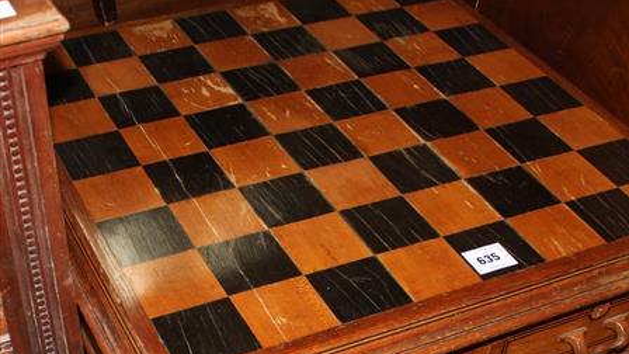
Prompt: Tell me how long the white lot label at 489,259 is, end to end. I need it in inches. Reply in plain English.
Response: The actual length of the white lot label at 489,259 is close to 1.8 inches.

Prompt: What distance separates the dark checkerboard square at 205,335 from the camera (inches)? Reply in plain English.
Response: In camera coordinates, the dark checkerboard square at 205,335 has a depth of 47.5 inches.

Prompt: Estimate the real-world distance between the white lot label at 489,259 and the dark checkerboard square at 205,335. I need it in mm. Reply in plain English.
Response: A straight line from the white lot label at 489,259 to the dark checkerboard square at 205,335 would be 247 millimeters long.

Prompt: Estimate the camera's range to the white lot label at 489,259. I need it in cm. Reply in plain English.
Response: The white lot label at 489,259 appears at a camera distance of 129.7 centimeters.

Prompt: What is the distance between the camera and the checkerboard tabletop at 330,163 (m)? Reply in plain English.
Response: The distance from the camera to the checkerboard tabletop at 330,163 is 1.367 meters.

